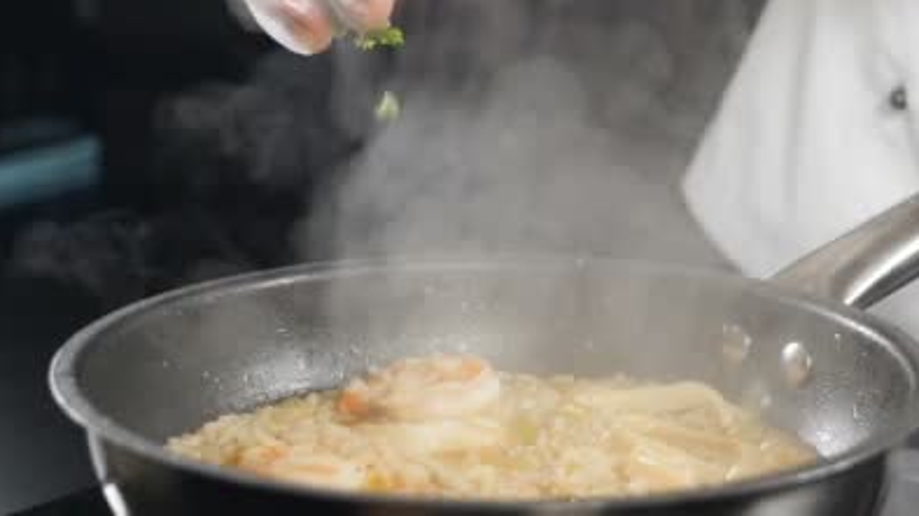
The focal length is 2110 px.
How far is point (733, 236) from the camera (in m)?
0.88
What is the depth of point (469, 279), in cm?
68.3
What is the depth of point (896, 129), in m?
0.84
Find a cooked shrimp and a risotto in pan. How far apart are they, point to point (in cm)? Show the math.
Cooked shrimp: pixel (423, 388), depth ≈ 64.0 cm
Risotto in pan: pixel (497, 437), depth ≈ 63.5 cm
Gap across the image ≈ 2.7 cm
Depth gap = 64.0 - 63.5 = 0.5 cm
Distance = √(gap across the image² + depth gap²) = √(2.7² + 0.5²) = 2.7 cm
